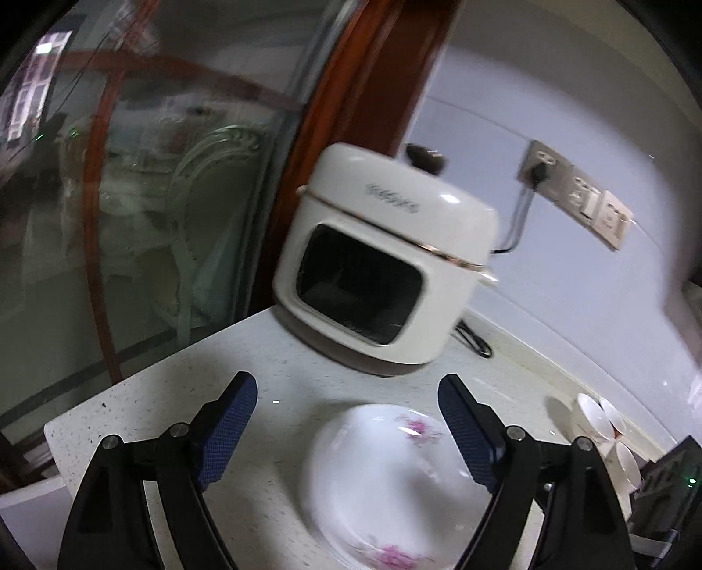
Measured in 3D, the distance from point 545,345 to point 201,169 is 0.670 m.
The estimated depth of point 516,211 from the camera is 0.386 m.
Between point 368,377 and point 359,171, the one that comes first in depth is point 359,171.
